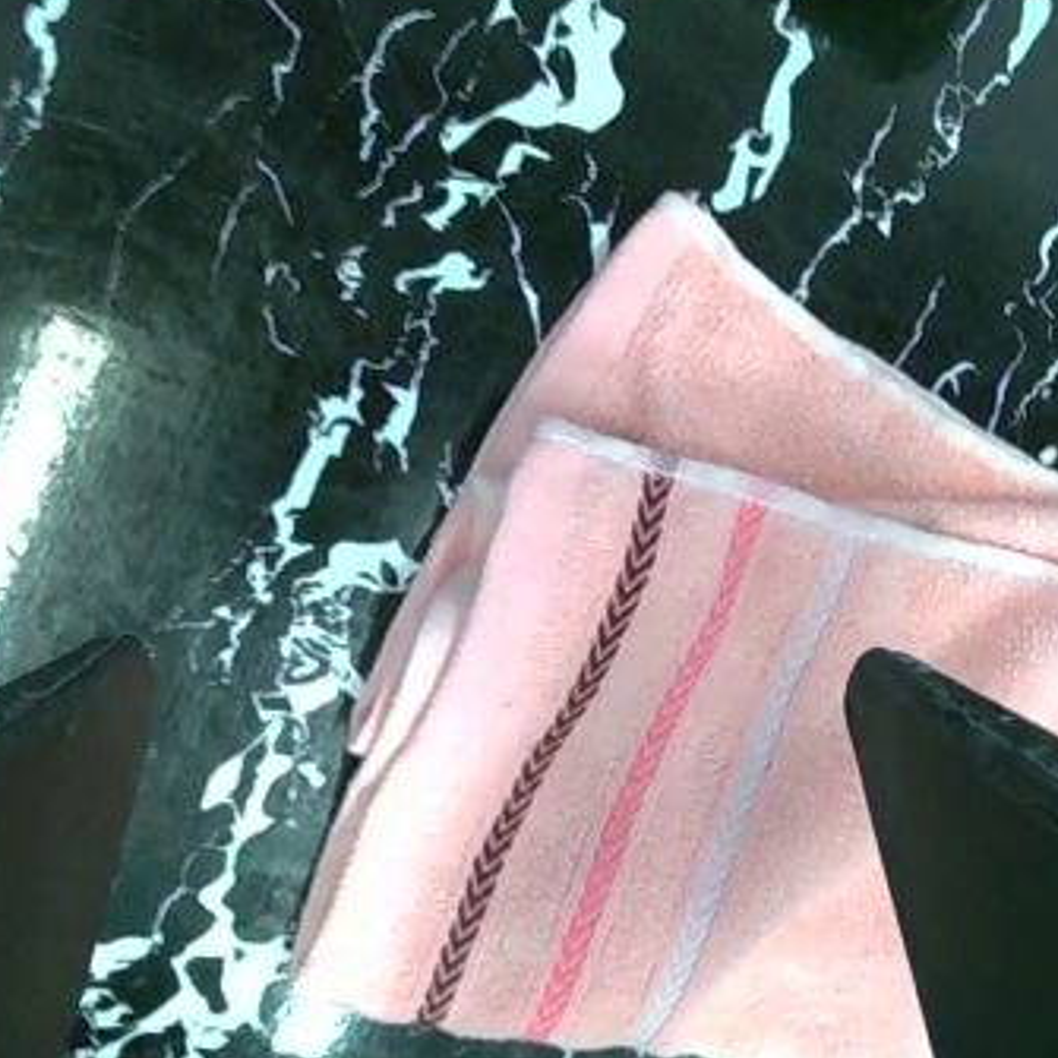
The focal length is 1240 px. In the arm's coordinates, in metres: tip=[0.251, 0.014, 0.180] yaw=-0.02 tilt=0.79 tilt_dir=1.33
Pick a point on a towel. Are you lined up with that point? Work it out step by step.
Towel: at (598, 841)
Going straight down, the gripper lands at: (365, 526)
Error right in the picture ≈ 0.058 m
Error up in the picture ≈ -0.082 m
Picture right, in the arm's axes = (cos(yaw), sin(yaw)) = (cos(-0.02), sin(-0.02)) = (1.000, -0.020)
Picture up, in the arm's axes = (-sin(yaw), cos(yaw)) = (0.020, 1.000)
Move = error right × picture right + error up × picture up = 0.058 × (1.000, -0.020) + (-0.082) × (0.020, 1.000) = (0.056, -0.083) m
Target = tip + move = (0.251, 0.014) + (0.056, -0.083) = (0.307, -0.069) m
Distance to move = √(0.056² + (-0.083)²) = 0.100 m
Lined up (within 0.02 m)? 0.100 ≥ 0.02, so no
